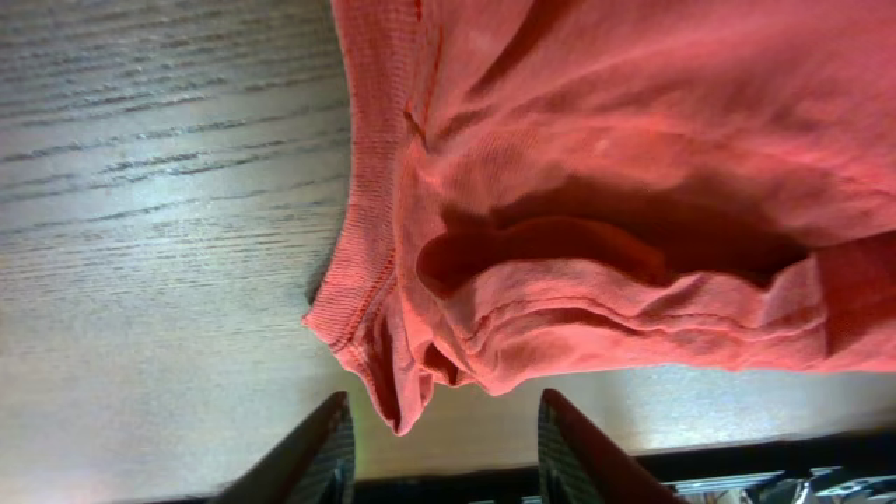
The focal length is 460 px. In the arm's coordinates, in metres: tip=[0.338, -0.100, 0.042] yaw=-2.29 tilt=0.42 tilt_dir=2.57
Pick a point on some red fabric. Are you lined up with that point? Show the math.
Red fabric: at (623, 195)
Where the gripper would land: (434, 234)
Offset right in the image ≈ 0.042 m
Offset up in the image ≈ 0.025 m
Image right, in the arm's axes = (cos(yaw), sin(yaw)) = (cos(-2.29), sin(-2.29)) = (-0.659, -0.752)
Image up, in the arm's axes = (-sin(yaw), cos(yaw)) = (0.752, -0.659)
Move = offset right × image right + offset up × image up = 0.042 × (-0.659, -0.752) + 0.025 × (0.752, -0.659) = (-0.009, -0.048) m
Target = tip + move = (0.338, -0.100) + (-0.009, -0.048) = (0.329, -0.148) m
Length of the move = √((-0.009)² + (-0.048)²) = 0.049 m
Lined up (within 0.02 m)? 0.049 ≥ 0.02, so no
